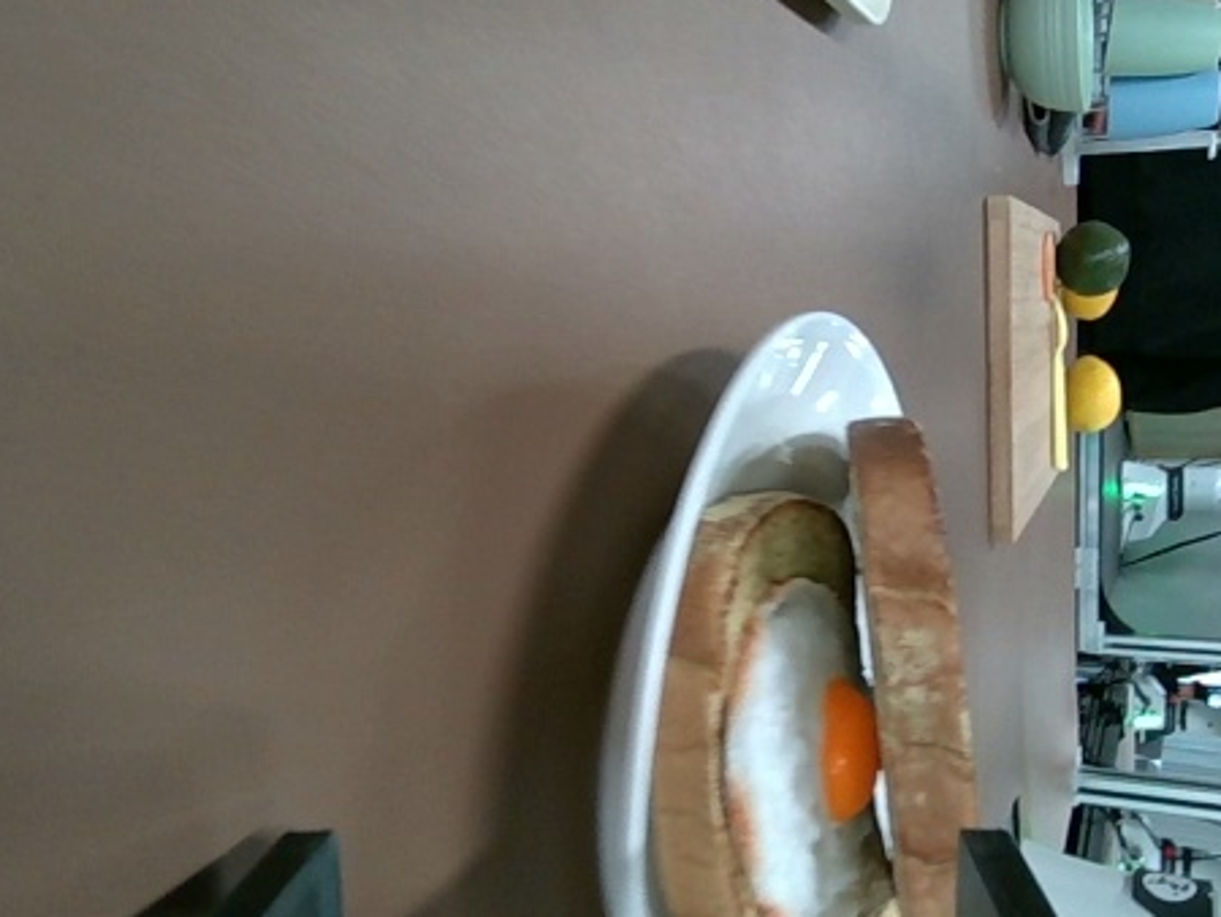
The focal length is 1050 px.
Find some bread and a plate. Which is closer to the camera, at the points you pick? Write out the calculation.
Bread: pixel (910, 581), depth ≈ 22.9 cm
Plate: pixel (812, 375), depth ≈ 27.3 cm
Depths: 22.9 < 27.3
Answer: bread
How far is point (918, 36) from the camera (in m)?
0.51
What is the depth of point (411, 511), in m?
0.17
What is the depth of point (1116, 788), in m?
1.46
